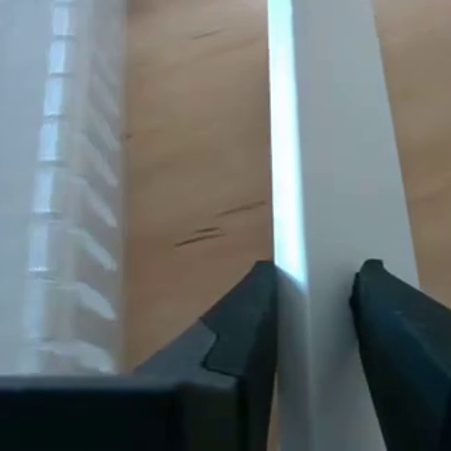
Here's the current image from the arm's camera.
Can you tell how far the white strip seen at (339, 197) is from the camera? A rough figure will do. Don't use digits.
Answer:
One hundred two millimetres.
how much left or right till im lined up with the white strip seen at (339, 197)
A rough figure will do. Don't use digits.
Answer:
Right: six millimetres.
